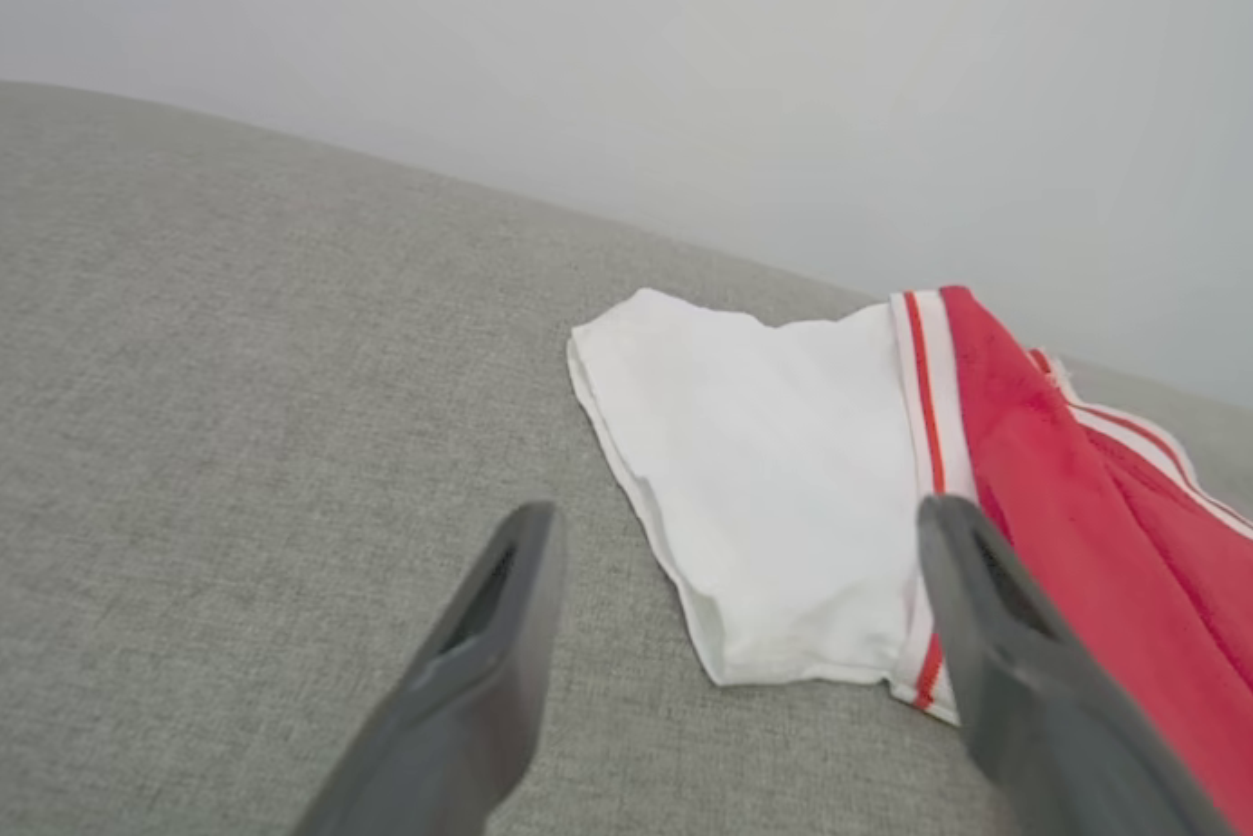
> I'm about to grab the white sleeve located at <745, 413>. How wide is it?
About 3.4 inches.
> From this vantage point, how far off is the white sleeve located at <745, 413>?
About 10.4 inches.
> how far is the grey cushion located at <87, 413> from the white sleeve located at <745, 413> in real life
About 6.5 inches.
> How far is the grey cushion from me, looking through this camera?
About 8.2 inches.
